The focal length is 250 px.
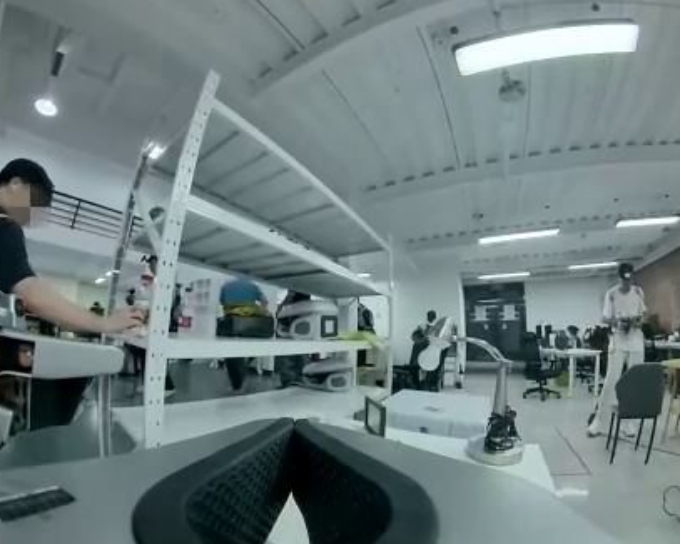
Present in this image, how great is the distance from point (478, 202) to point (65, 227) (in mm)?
7929

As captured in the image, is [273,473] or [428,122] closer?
[273,473]

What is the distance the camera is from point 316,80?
1.713 m

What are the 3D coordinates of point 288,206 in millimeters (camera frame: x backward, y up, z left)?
(-1549, 421, 319)

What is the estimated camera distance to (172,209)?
587mm

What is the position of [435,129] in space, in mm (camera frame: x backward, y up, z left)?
(-2210, 1333, -920)

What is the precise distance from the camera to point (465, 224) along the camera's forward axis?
4.140 metres

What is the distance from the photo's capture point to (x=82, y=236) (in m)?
3.909

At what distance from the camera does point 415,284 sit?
5.578m

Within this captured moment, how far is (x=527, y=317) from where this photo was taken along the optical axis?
4.731 metres

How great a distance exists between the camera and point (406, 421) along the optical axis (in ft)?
3.952

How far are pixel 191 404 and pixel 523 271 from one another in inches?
238.04

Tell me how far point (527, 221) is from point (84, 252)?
8751mm

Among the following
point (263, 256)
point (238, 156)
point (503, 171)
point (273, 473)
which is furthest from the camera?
point (503, 171)

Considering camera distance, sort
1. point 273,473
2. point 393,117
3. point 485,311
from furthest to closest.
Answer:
point 485,311
point 393,117
point 273,473

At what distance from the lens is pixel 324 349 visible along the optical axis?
118.7cm

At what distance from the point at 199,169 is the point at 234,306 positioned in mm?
738

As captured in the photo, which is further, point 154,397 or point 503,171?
point 503,171

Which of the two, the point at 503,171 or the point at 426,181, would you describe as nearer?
the point at 503,171

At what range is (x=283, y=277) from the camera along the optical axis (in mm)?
1625

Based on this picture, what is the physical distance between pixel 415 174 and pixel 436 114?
0.921m

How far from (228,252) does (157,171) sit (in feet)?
1.935

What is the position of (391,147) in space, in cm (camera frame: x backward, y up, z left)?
(-249.9, 127.5, -55.5)
